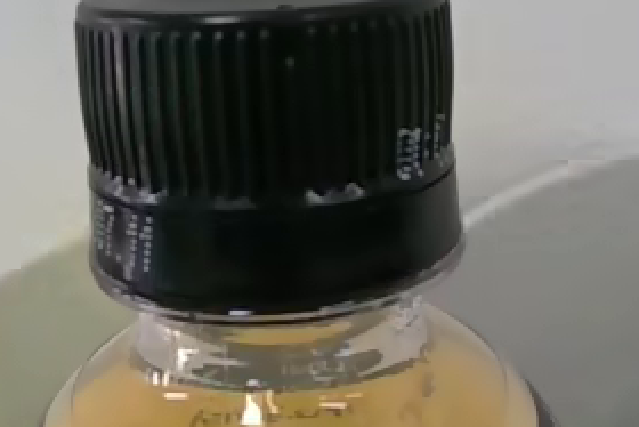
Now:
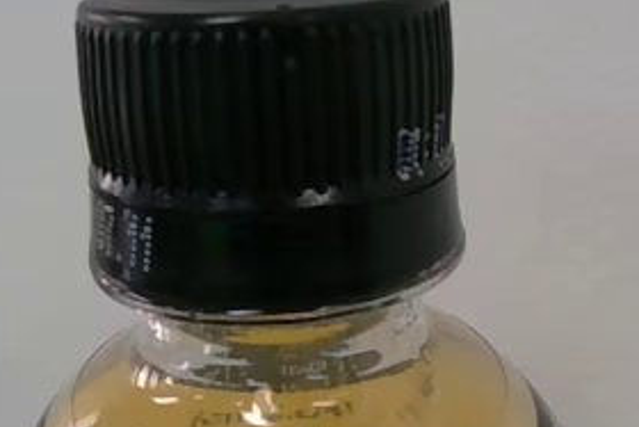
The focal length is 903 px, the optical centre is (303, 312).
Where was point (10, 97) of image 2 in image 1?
out of view
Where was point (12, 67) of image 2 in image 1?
out of view
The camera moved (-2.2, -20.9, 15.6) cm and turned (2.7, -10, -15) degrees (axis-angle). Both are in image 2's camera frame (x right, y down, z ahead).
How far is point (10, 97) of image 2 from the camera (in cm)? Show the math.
Match in image 1: out of view, so can't triangulate
Depth ≈ 27.5 cm
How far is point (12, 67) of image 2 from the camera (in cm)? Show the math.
Match in image 1: out of view, so can't triangulate
Depth ≈ 27.0 cm
